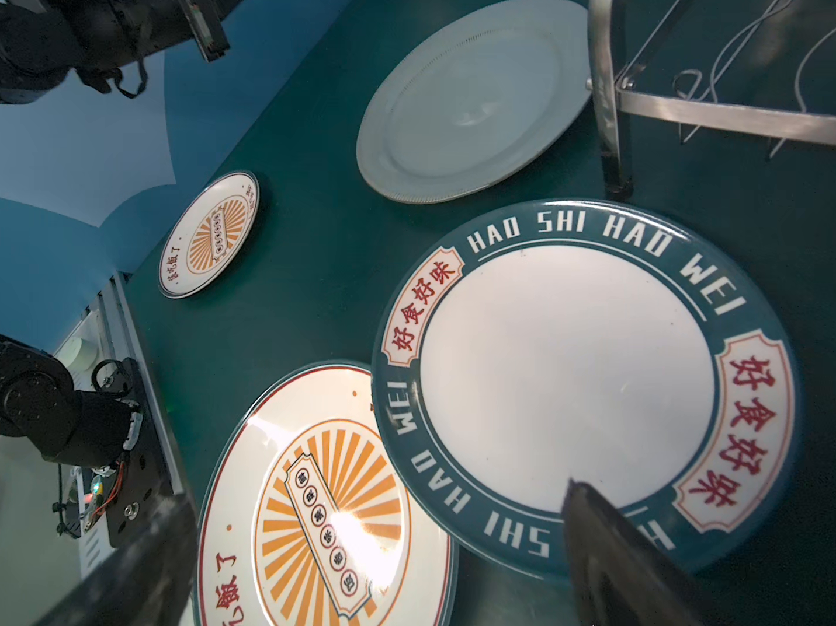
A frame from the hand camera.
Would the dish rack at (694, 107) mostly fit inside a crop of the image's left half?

no

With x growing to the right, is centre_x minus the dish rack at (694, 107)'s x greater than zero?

no

